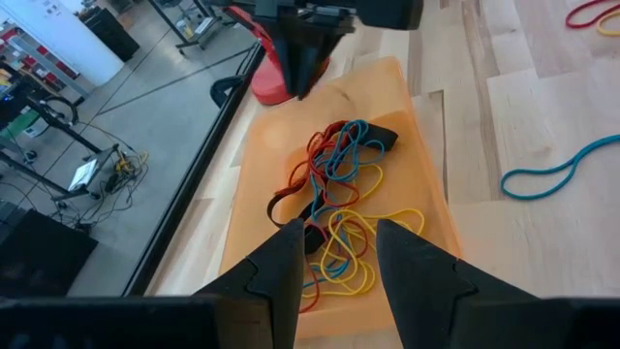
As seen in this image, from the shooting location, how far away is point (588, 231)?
211 mm

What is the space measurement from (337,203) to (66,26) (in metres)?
5.782

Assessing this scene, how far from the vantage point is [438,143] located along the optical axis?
31.5 centimetres

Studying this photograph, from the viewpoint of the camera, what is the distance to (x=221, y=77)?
3.073 meters

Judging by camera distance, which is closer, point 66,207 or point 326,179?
point 326,179

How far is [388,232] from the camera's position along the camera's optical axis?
0.307 ft

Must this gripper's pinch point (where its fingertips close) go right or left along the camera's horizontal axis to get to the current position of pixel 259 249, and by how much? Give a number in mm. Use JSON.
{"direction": "left", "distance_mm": 24}

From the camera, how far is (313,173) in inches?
13.39

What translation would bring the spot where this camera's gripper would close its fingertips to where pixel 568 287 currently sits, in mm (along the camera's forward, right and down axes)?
(88, 153, 51)

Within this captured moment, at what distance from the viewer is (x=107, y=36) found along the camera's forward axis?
468.2cm

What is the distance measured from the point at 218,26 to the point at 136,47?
7.015ft

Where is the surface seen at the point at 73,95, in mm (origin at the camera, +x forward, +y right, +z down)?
(4880, -3770, -1288)

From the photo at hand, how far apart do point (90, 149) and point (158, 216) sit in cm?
163.7

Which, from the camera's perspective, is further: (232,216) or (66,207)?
(66,207)

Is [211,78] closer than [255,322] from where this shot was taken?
No

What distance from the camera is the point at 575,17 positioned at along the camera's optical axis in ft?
1.068

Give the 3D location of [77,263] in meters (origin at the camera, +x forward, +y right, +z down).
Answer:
(2.195, -1.668, 0.606)

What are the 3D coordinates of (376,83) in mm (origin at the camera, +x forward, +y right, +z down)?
(357, 72, -106)

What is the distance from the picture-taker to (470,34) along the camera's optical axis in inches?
15.40

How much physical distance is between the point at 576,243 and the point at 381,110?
0.759 feet

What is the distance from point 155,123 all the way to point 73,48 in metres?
2.660

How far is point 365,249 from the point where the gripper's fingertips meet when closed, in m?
0.177

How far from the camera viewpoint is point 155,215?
2164 mm

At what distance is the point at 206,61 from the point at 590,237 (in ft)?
12.634

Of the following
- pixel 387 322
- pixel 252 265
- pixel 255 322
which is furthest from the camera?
pixel 387 322

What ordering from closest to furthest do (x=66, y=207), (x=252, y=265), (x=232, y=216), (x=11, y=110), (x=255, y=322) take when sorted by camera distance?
(x=255, y=322)
(x=252, y=265)
(x=232, y=216)
(x=11, y=110)
(x=66, y=207)

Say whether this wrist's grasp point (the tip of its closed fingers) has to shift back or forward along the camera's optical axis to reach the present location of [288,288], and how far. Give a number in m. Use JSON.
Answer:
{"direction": "back", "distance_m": 0.036}
